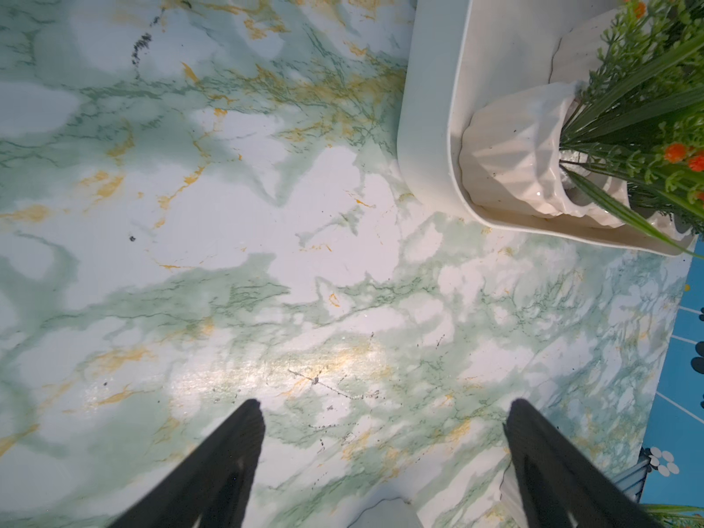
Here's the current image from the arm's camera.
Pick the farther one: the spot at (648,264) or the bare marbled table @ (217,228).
the spot at (648,264)
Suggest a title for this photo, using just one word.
Marble
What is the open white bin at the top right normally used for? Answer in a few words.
Storing or carrying things
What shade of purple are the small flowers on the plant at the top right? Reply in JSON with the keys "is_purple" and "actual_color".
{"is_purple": false, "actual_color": "orange-red"}
